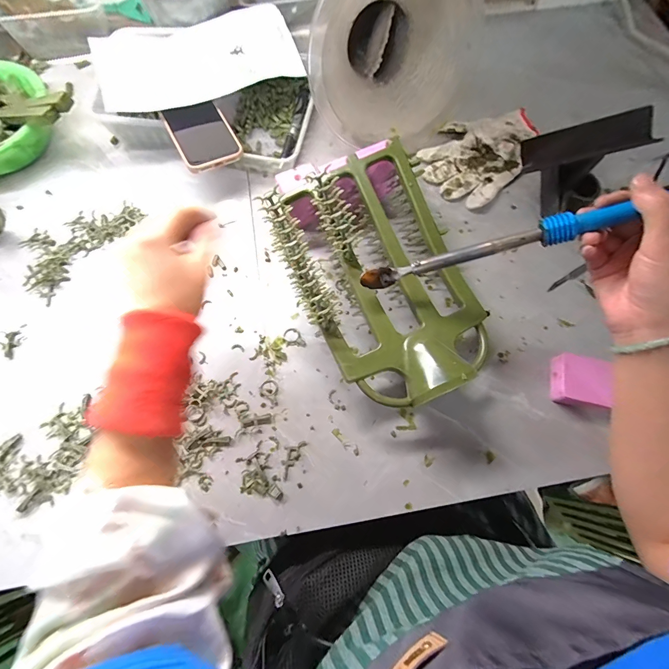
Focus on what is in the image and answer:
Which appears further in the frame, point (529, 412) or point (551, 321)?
point (551, 321)

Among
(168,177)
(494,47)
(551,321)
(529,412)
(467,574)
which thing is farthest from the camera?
(494,47)

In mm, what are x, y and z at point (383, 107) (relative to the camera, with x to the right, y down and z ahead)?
(76, -349, 514)

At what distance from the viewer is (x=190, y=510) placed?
23.1cm

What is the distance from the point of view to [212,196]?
505 millimetres

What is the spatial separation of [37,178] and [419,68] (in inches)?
24.00

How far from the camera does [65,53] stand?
0.604 m

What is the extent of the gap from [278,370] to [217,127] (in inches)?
14.01

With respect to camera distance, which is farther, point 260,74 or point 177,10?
point 177,10

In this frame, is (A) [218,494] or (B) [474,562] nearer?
(B) [474,562]

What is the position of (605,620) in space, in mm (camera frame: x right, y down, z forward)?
(160, 169, 197)

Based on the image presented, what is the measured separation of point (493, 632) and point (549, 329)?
0.348m

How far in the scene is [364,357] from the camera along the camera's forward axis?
14.37 inches

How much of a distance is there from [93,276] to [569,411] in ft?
2.074

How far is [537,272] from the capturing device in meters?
0.452

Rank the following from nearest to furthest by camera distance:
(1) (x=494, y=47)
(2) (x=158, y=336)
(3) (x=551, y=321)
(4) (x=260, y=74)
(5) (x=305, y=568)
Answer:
(2) (x=158, y=336), (5) (x=305, y=568), (3) (x=551, y=321), (4) (x=260, y=74), (1) (x=494, y=47)

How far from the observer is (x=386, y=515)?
0.358m

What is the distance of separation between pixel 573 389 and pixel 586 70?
62.1cm

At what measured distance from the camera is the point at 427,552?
0.335 meters

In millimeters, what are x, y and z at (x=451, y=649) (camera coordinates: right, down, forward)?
(64, 172, 182)

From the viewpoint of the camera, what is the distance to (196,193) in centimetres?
51.0

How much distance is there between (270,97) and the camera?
0.550 meters

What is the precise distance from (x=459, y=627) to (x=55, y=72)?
0.944m
